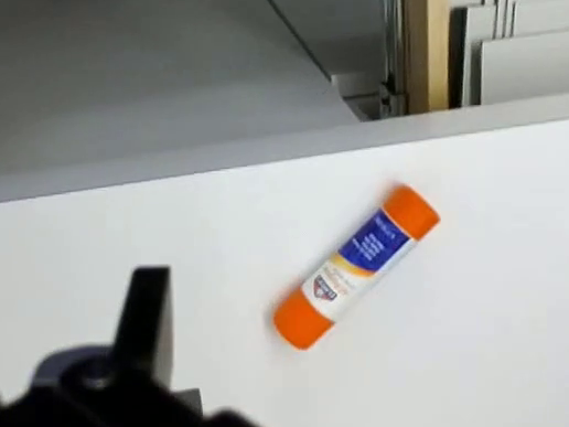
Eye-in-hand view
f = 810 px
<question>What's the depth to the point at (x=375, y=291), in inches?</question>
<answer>~17.8 in</answer>
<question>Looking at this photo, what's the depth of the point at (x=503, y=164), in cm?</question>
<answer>~43.4 cm</answer>
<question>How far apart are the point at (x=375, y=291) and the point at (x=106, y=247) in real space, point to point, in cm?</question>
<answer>~14.9 cm</answer>
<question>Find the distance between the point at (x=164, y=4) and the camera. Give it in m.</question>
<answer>~0.960 m</answer>
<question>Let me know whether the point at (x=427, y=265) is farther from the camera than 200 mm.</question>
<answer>yes</answer>
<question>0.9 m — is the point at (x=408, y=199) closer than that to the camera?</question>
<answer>yes</answer>
